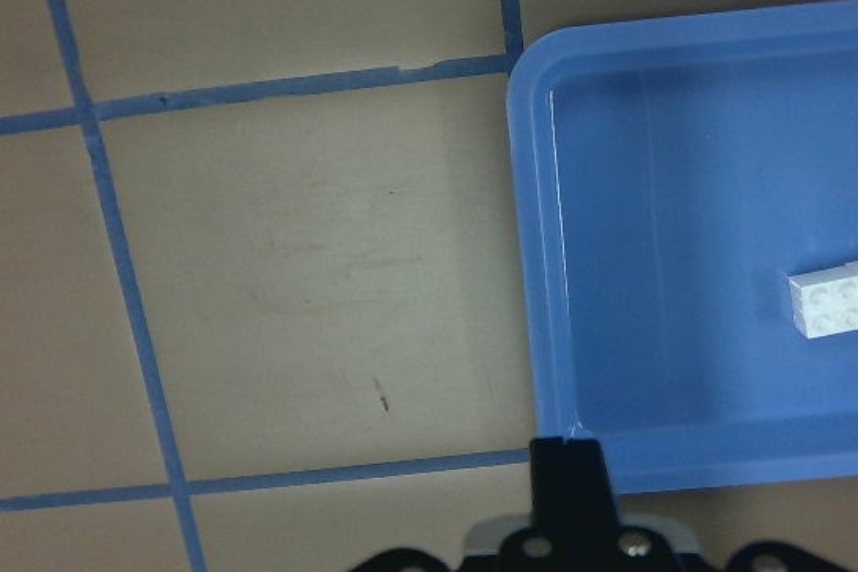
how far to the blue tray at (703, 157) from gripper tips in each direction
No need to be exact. 95 mm to the right, 65 mm up, 257 mm forward
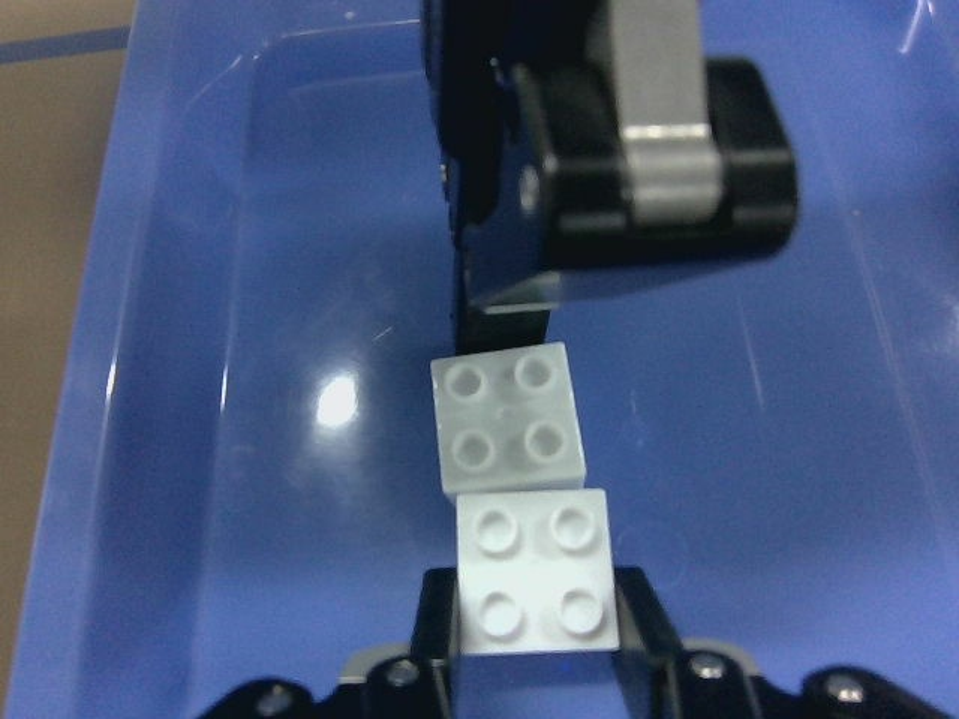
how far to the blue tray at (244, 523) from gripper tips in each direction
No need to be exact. 71 mm to the left, 15 mm up, 15 mm forward
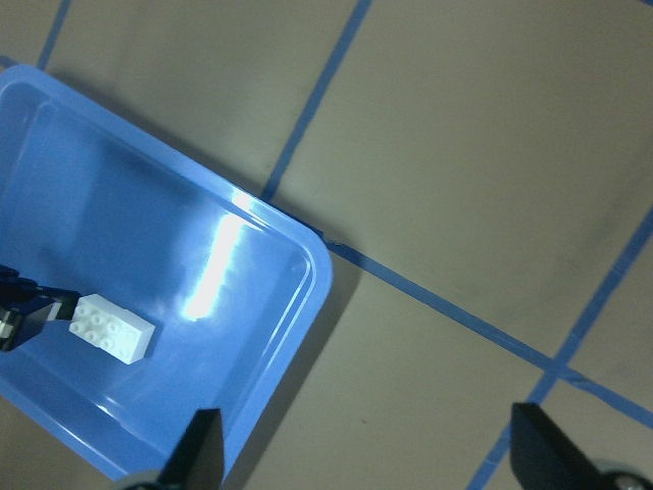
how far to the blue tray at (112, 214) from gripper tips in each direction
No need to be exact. 197 mm to the left, 56 mm up, 251 mm forward
